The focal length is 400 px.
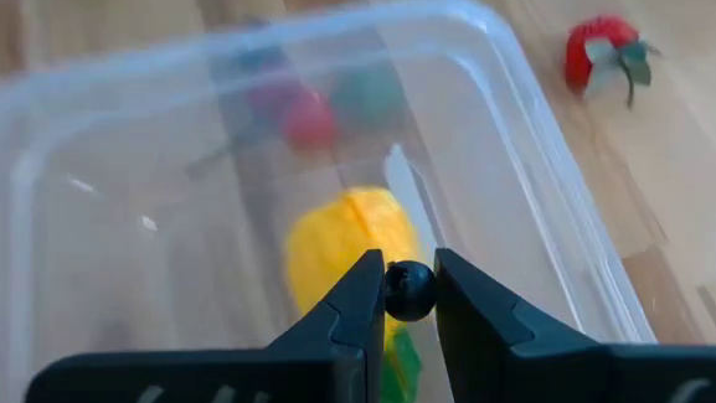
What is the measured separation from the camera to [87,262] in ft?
0.57

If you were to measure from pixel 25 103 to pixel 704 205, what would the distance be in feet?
1.06

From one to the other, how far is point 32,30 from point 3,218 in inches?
4.00

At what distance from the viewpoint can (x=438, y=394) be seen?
0.15 metres

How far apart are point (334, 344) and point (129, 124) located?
18.0 cm

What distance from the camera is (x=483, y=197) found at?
180 millimetres

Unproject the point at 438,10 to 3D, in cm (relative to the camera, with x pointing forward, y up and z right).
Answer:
(21.3, 10.2, 4.3)

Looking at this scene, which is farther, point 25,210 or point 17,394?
point 25,210

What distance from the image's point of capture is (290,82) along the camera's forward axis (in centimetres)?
20.0

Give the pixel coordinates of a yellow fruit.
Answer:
(349, 253)

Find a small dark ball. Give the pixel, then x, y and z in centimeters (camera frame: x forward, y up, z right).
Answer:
(408, 289), at (9.6, -2.1, 1.2)

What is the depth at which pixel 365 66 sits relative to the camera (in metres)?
0.20

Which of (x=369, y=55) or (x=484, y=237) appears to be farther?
(x=369, y=55)

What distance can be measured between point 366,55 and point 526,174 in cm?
9.9

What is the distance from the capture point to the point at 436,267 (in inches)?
3.83

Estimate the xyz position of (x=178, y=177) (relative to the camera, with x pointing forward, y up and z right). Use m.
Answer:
(0.185, 0.011, -0.081)

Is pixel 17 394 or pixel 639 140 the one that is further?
pixel 639 140

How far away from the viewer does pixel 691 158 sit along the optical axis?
0.605 ft

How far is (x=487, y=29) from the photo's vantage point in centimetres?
20.8
